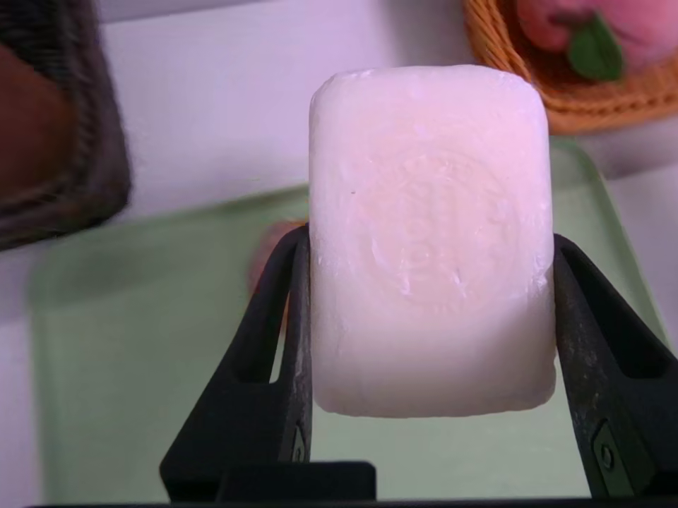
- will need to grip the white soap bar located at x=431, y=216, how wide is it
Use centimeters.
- Roughly 6.3 cm
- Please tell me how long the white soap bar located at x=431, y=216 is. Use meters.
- Roughly 0.091 m
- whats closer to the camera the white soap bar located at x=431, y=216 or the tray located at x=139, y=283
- The white soap bar
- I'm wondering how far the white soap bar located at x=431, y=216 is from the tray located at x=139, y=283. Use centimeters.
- Roughly 24.8 cm
